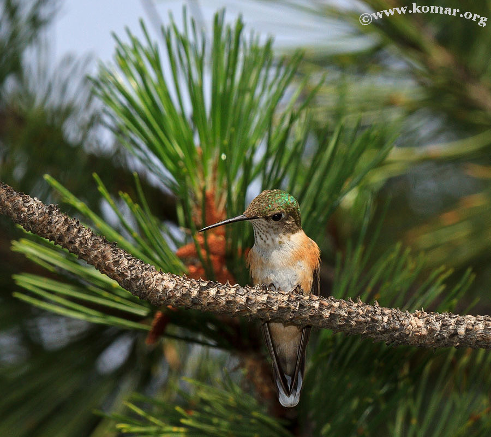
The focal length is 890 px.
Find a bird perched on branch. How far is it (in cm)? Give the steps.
Position in the image: (286, 275)
Endpoints: (273, 189), (293, 406)
Size in pixels = √((293 − 273)² + (406 − 189)²) = 218 px
Real size ≈ 7.0 cm
Distance = focal length × real size / size in pixels = 890 × 7.0 / 218 = 28.6 cm
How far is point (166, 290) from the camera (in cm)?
22.6
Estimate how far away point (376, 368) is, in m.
0.293
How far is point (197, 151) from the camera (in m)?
0.299
